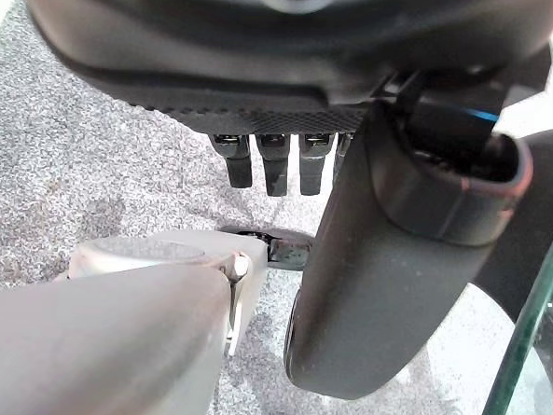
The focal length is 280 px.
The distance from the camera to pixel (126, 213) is 459 mm.
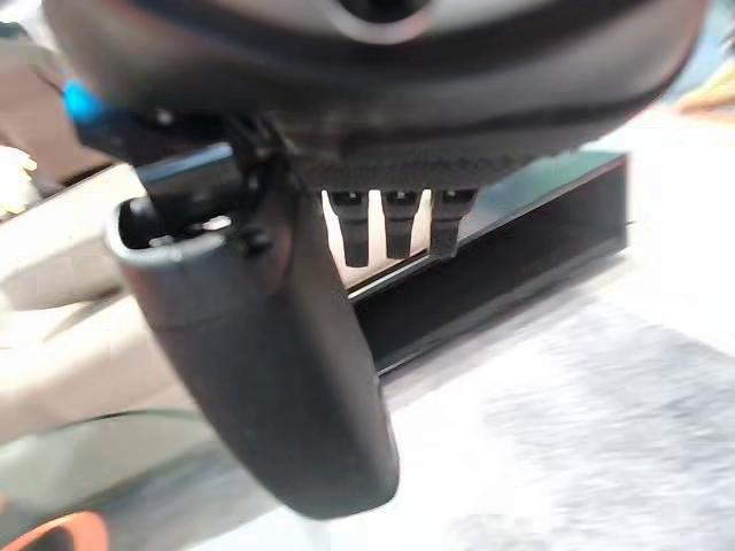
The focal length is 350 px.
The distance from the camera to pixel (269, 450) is 83 mm.
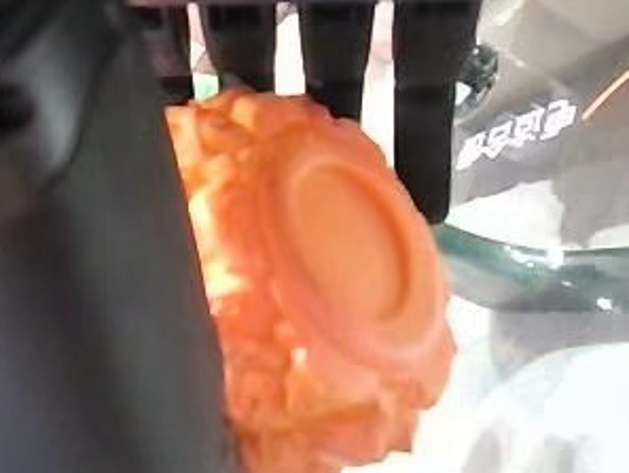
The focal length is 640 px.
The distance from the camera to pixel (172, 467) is 78 mm.
